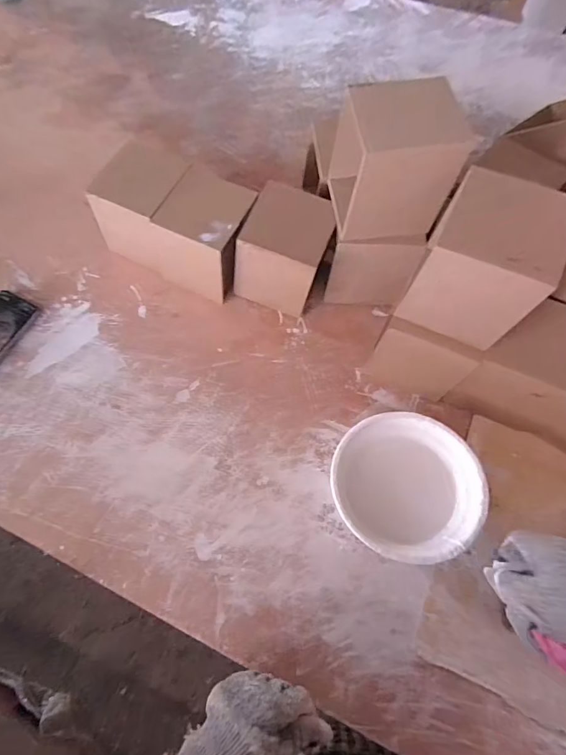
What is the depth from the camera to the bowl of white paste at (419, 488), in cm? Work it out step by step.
Edges: (330, 489), (489, 489)
True span across the view ≈ 19.3 cm
Span in the image = 489 − 330 = 159 px
Focal length ≈ 390 px
Depth = focal length × true span / span in the image = 390 × 19.3 / 159 = 47.3 cm
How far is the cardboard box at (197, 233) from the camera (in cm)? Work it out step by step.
Edges: (225, 180), (177, 285)
True span across the view ≈ 16.7 cm
Span in the image = √((225 − 177)² + (285 − 180)²) = 115 px
Depth = focal length × true span / span in the image = 390 × 16.7 / 115 = 56.6 cm
